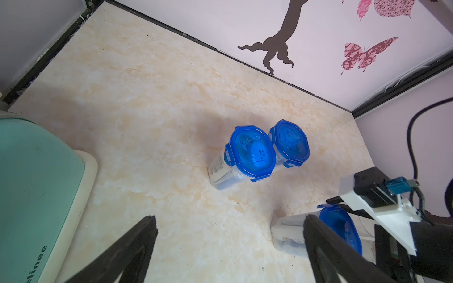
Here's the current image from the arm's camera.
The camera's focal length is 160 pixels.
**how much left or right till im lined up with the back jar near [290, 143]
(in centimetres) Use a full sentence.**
For the fingers to line up with the back jar near [290, 143], the hand should shift 11.5 centimetres right.

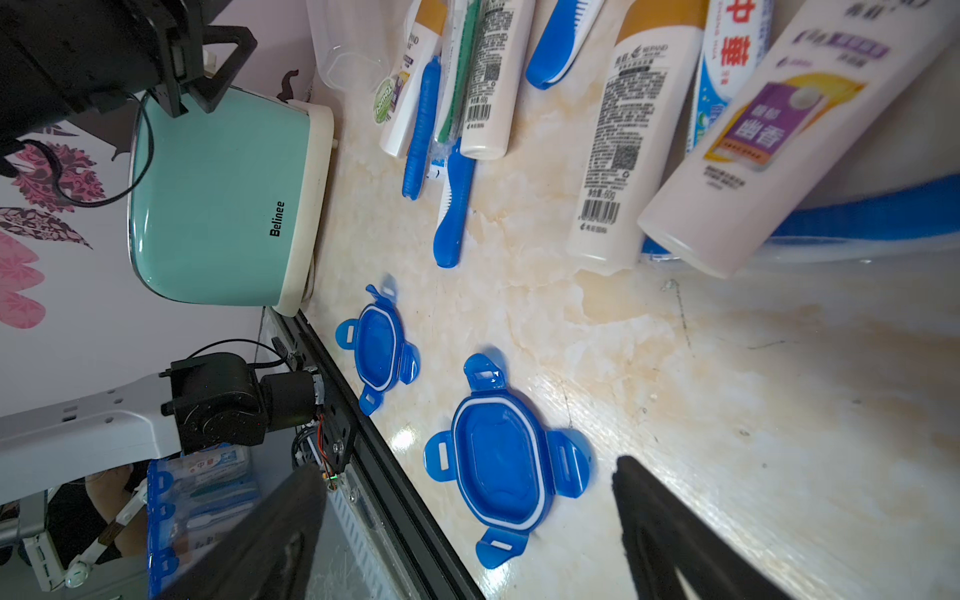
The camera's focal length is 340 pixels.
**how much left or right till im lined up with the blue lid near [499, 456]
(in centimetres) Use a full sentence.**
For the fingers to line up with the blue lid near [499, 456], the hand should shift 2.0 centimetres right.

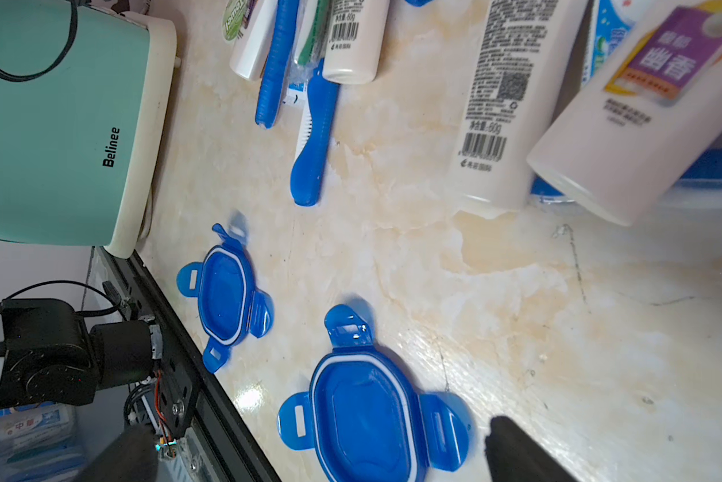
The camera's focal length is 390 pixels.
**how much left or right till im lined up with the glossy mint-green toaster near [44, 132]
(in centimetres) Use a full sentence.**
For the fingers to line up with the glossy mint-green toaster near [44, 132], the hand should shift 28.5 centimetres left.

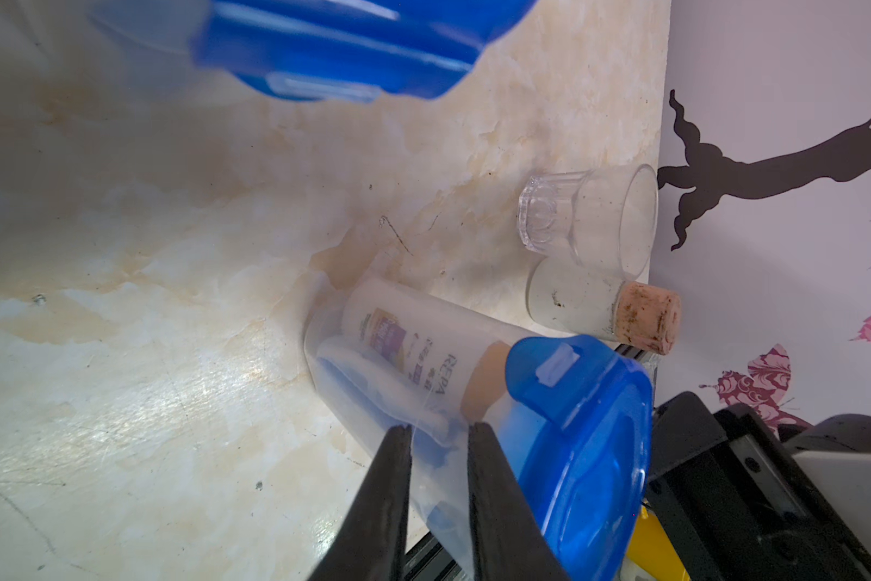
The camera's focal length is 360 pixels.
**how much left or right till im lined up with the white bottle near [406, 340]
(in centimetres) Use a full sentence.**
For the fingers to line up with the white bottle near [406, 340], the hand should shift 1.3 centimetres left.

